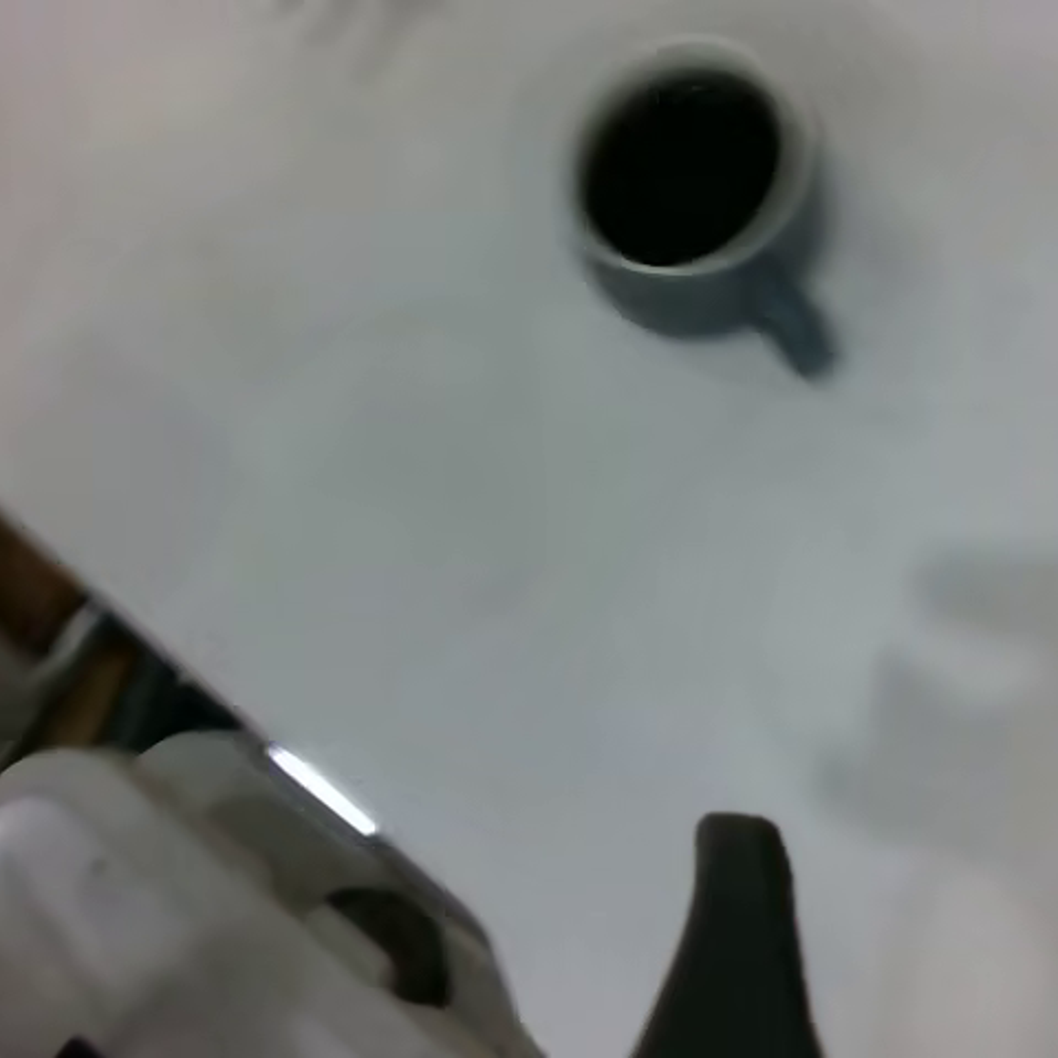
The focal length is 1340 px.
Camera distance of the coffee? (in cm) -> The camera is 48.8 centimetres from the coffee.
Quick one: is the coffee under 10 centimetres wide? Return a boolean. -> True
